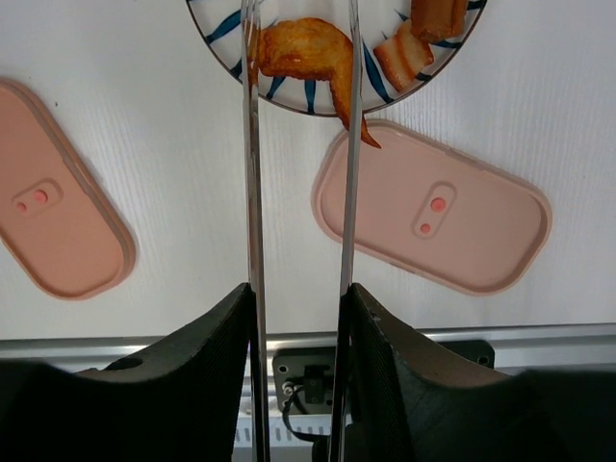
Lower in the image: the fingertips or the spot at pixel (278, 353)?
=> The spot at pixel (278, 353)
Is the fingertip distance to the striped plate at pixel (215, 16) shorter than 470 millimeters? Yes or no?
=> Yes
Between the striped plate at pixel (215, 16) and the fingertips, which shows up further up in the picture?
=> The striped plate at pixel (215, 16)
